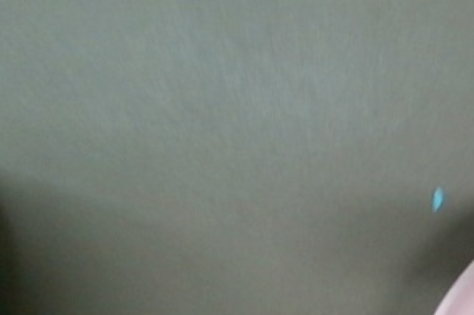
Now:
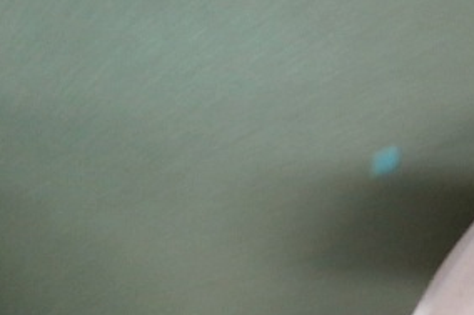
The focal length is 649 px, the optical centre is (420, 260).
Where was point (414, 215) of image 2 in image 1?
[452, 242]
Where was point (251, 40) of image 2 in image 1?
[338, 102]
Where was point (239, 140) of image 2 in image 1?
[322, 177]
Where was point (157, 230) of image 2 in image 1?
[253, 241]
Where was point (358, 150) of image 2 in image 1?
[413, 190]
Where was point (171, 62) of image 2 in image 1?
[275, 114]
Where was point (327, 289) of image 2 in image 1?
[381, 294]
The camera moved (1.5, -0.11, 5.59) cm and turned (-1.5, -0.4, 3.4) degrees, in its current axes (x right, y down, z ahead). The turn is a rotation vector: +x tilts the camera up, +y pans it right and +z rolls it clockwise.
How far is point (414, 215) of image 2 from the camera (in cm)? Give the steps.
Match in image 1: (452, 242)
Lens distortion: small
Without the rotation = (452, 242) rotated by (1.5, 0.4, -3.4) degrees = (455, 223)
Parallax in x = 455 - 414 = 41 px
Pixels from centre = 455 - 420 = 35 px
Depth = (focal length × move right - pixels from centre × move ahead) / parallax = (649 × 1.5 - 35 × 5.59) / 41 = (973.5 - 195.65) / 41 = 777.85 / 41 = 19.0 cm
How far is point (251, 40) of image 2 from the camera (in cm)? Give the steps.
Match in image 1: (338, 102)
Lens distortion: small
Without the rotation = (338, 102) rotated by (1.5, 0.4, -3.4) degrees = (332, 89)
Parallax in x = 332 - 251 = 81 px
Pixels from centre = 332 - 420 = -88 px
Depth = (focal length × move right - pixels from centre × move ahead) / parallax = (649 × 1.5 - (-88) × 5.59) / 81 = (973.5 - (-491.92)) / 81 = 1465.42 / 81 = 18.1 cm
